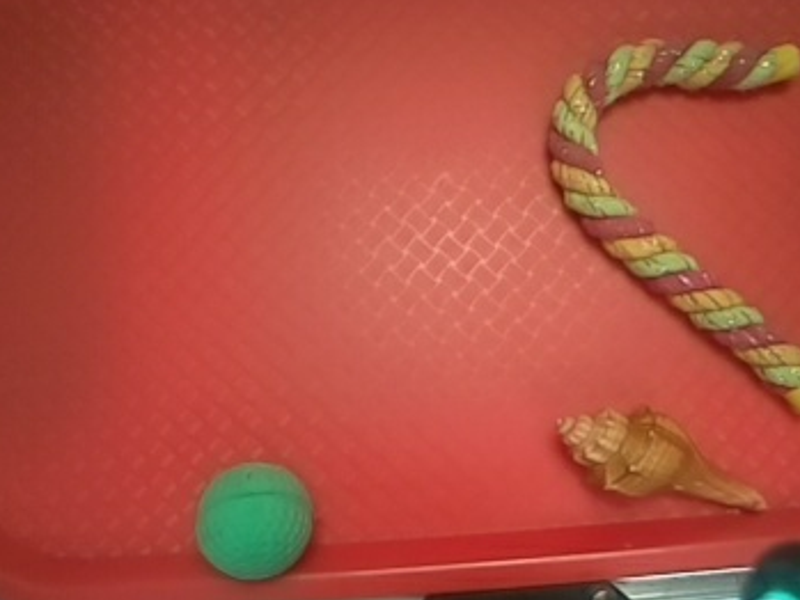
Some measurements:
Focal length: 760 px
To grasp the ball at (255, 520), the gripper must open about 4 cm.
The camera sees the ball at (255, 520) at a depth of 24 cm.
